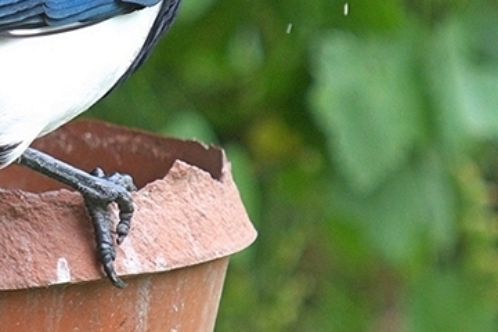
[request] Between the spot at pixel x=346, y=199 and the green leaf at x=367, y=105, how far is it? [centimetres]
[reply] 13
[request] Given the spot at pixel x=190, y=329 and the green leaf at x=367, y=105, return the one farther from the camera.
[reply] green leaf at x=367, y=105
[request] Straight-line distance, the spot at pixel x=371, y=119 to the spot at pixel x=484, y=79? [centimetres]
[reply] 7
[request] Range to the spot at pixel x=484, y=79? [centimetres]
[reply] 125
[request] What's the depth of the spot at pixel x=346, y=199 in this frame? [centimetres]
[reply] 135
